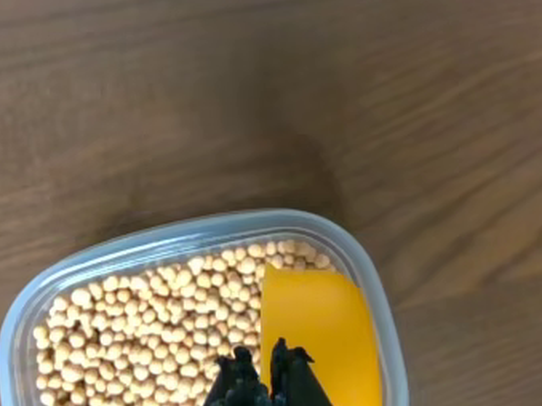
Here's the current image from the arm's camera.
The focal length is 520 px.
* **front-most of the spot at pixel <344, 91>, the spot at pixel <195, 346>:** The spot at pixel <195, 346>
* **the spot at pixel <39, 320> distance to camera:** 21.4 centimeters
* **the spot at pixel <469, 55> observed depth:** 32.0 centimeters
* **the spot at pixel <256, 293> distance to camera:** 23.3 centimeters
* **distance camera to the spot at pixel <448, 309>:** 28.6 centimeters
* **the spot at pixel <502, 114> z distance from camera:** 31.2 centimeters
